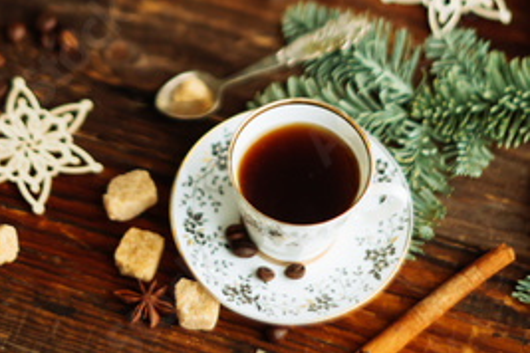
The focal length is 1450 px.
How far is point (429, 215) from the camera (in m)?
0.715
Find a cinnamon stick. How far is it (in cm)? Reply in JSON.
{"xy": [429, 310], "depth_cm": 69.8}
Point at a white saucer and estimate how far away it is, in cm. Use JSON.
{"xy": [320, 278], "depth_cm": 69.3}
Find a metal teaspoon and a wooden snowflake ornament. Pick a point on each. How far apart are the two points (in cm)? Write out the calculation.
Metal teaspoon: at (211, 88), depth ≈ 74.8 cm
Wooden snowflake ornament: at (28, 145), depth ≈ 74.1 cm
Difference in the image plane ≈ 9.7 cm
Depth difference = 74.8 - 74.1 = 0.7 cm
Distance = √(difference in the image plane² + depth difference²) = √(9.7² + 0.7²) = 9.7 cm
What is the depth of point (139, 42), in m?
0.771
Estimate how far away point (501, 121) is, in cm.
73.0
